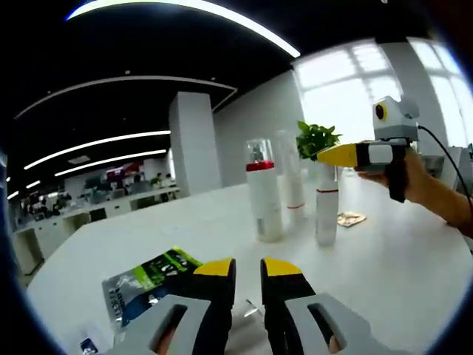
After img = np.flipud(img), which side of the small foil packet located at 349,218 is the white bottle located at 261,177 on, left or right?
left
Of the small foil packet located at 349,218 and the white bottle located at 261,177, how many sit further left in the photo than the white bottle located at 261,177: one or none?
none
In pixel coordinates where y counts downward from the top row, which of the small foil packet located at 349,218 or the potted plant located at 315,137 has the smaller y value?
the potted plant
